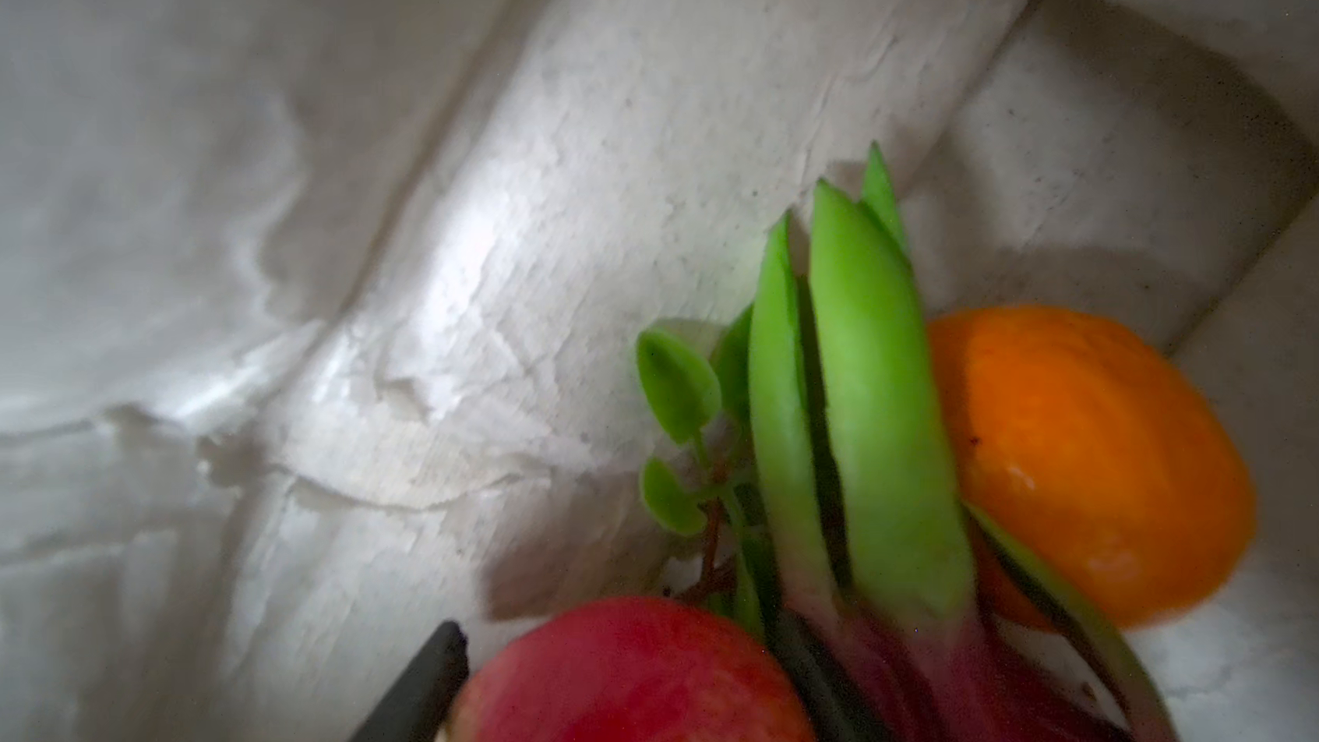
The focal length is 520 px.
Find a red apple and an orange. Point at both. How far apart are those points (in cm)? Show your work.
Red apple: at (704, 726), depth ≈ 6.5 cm
Orange: at (1063, 408), depth ≈ 8.2 cm
Gap in the image plane ≈ 6.9 cm
Depth gap = 8.2 − 6.5 = 1.7 cm
Straight-line distance = √(gap in the image plane² + depth gap²) = √(6.9² + 1.7²) = 7.1 cm
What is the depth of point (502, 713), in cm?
6.9
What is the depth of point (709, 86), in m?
0.079
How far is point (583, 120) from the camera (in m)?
0.076
